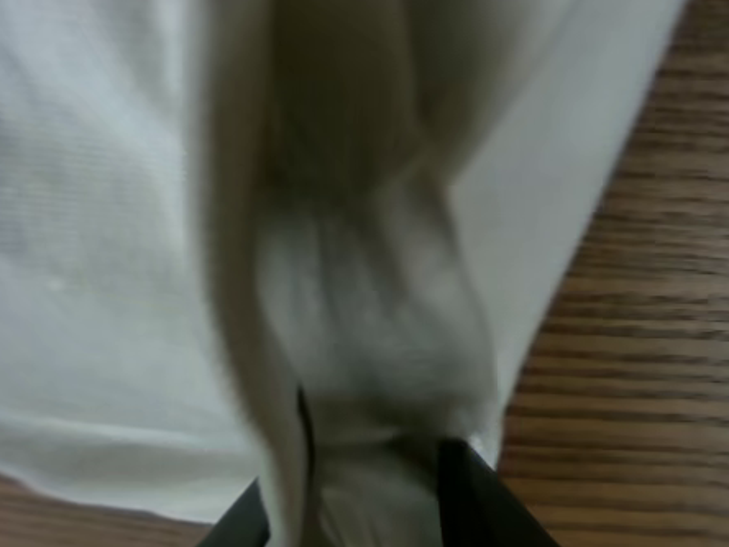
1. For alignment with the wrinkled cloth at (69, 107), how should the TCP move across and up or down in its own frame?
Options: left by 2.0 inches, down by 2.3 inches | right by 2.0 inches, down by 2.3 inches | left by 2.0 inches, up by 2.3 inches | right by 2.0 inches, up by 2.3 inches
left by 2.0 inches, up by 2.3 inches
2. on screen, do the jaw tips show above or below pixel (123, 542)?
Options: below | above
above
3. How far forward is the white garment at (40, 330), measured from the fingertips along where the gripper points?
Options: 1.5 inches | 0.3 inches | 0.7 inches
0.7 inches
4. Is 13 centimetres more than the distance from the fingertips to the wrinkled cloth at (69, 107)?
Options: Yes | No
Yes
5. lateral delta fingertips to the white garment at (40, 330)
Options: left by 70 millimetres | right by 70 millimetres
left by 70 millimetres
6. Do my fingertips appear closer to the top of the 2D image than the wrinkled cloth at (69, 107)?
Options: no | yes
no
